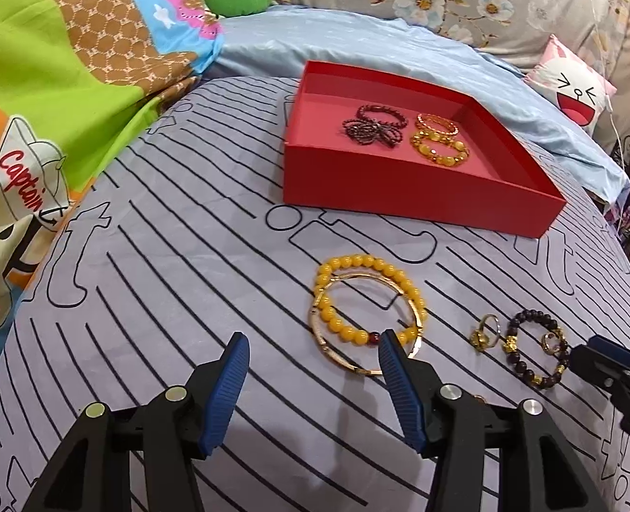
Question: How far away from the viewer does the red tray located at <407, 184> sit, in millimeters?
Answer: 185 mm.

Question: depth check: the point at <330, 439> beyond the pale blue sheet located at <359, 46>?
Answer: No.

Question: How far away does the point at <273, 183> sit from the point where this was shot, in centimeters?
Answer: 22 cm.

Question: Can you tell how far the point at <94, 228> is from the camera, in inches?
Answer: 7 in.

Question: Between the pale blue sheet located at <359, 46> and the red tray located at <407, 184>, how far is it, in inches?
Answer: 19 in.

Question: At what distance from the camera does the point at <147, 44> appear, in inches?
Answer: 12 in.

